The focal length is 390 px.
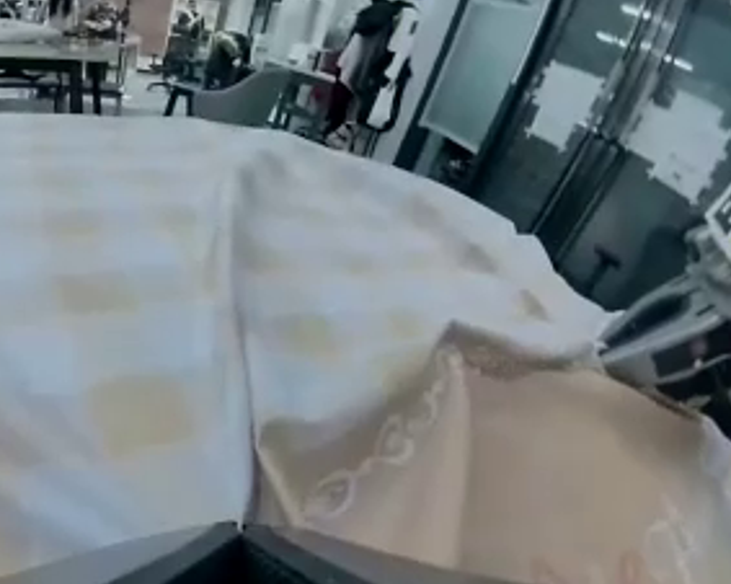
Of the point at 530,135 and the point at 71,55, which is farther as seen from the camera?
the point at 530,135

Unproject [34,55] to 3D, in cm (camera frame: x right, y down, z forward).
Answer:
(-90.3, -75.8, 80.0)

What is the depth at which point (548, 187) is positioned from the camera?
2923 mm

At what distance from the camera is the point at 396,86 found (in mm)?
3348

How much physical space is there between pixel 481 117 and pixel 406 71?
0.748 metres

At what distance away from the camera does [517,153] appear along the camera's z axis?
312.7 centimetres

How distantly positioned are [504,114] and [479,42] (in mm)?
819

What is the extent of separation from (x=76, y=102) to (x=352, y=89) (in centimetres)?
300.6

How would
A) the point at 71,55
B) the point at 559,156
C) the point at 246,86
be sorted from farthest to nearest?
the point at 559,156
the point at 246,86
the point at 71,55

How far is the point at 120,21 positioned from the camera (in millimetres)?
4650

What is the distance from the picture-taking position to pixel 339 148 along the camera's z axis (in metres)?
3.840

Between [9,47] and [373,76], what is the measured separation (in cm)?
298.9

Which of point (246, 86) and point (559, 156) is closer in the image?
point (246, 86)

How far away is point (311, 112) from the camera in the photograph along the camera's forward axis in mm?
3355

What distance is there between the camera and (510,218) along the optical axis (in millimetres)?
3181

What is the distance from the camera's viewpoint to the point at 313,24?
4236mm

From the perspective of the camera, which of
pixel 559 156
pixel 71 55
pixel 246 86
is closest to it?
pixel 71 55

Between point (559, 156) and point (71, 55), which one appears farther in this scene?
point (559, 156)

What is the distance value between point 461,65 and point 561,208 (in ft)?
5.542

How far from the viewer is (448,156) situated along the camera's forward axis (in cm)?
386.0

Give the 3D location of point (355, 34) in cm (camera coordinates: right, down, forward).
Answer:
(2.9, -239.6, 344.4)

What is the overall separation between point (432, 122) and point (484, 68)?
2.322ft

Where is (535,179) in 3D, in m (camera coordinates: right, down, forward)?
(1.299, -0.840, 3.008)
